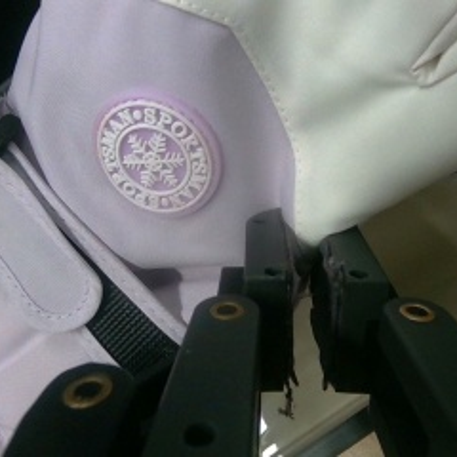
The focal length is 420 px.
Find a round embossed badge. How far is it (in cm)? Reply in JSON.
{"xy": [157, 145], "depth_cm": 9.6}
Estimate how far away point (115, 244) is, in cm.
11.6
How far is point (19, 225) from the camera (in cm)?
10.6
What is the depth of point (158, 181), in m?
0.101
